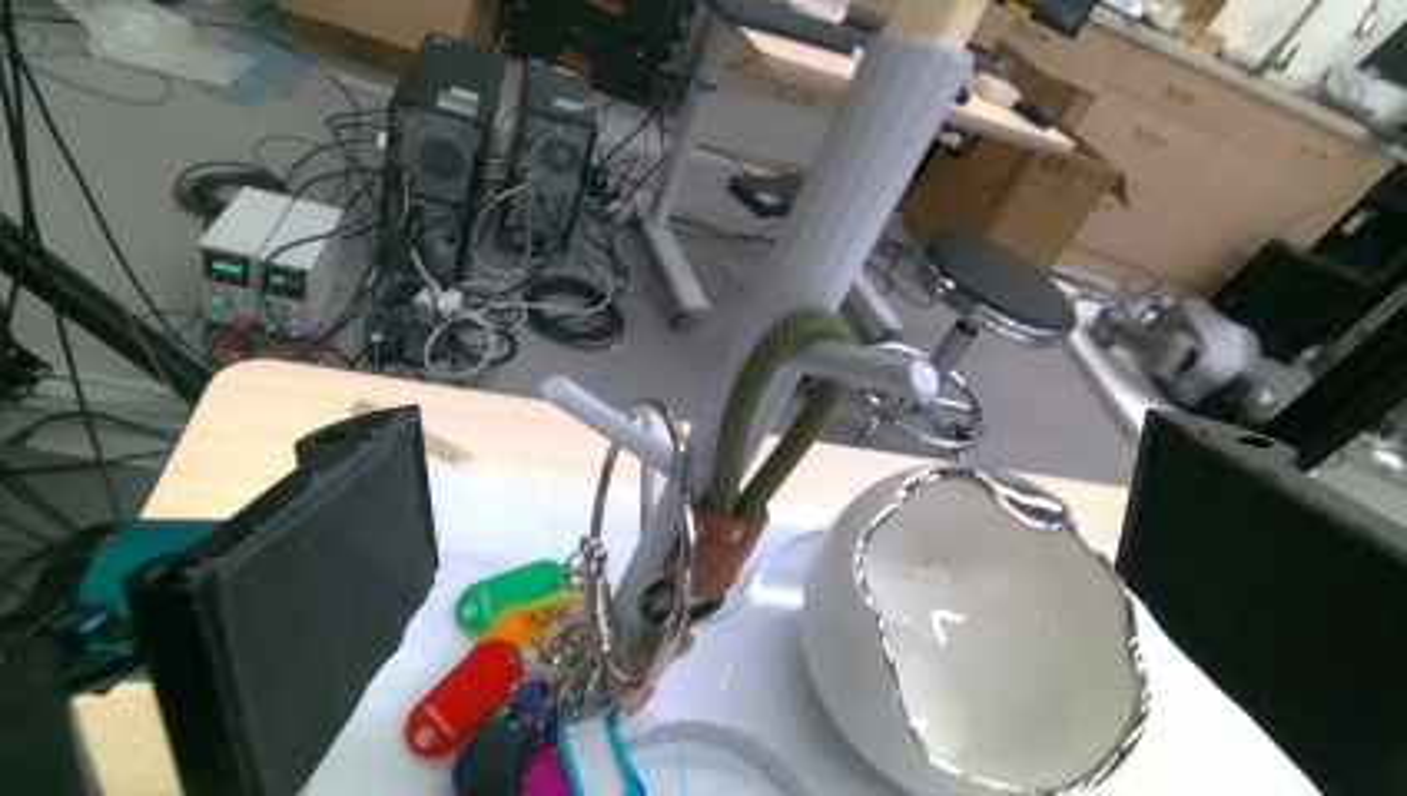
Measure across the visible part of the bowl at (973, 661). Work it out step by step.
Real size ≈ 13.6 cm
Opposite edges: (805, 636), (1133, 625)
Size in pixels = √((1133 − 805)² + (636 − 625)²) = 328 px
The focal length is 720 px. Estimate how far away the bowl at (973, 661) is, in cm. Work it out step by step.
Distance from the camera = focal length × real size / size in pixels = 720 × 13.6 / 328 = 29.9 cm
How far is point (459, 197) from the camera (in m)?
1.37
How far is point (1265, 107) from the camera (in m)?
2.45
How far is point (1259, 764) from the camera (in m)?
0.39
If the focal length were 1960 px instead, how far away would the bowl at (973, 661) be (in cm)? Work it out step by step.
Distance from the camera = focal length × real size / size in pixels = 1960 × 13.6 / 328 = 81.3 cm
